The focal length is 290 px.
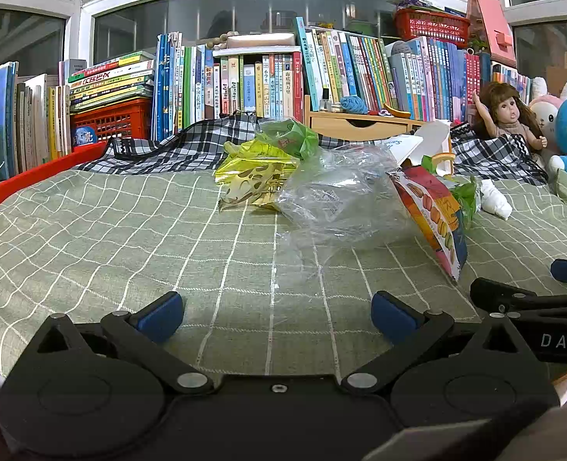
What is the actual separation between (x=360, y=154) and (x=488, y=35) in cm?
72.7

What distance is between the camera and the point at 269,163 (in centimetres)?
28.2

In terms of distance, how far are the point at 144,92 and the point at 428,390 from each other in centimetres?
69.1

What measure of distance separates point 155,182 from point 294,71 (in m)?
0.443

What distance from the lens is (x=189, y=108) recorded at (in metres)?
0.604

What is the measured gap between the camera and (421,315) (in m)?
0.096

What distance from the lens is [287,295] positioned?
16.3cm

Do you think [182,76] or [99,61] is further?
[99,61]

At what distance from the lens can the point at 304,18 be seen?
2.432ft

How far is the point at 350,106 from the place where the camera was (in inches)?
23.94

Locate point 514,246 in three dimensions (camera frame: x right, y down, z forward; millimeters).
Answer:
(217, 16, 208)

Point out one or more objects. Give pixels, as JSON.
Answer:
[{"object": "crumpled clear plastic bag", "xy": [342, 198]}]

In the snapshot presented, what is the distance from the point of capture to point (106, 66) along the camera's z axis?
523 mm

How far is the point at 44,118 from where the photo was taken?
0.429m

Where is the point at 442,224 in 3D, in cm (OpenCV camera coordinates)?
(10.7, -0.3, 17.4)

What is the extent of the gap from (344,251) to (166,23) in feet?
3.197

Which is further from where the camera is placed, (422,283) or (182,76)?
(182,76)
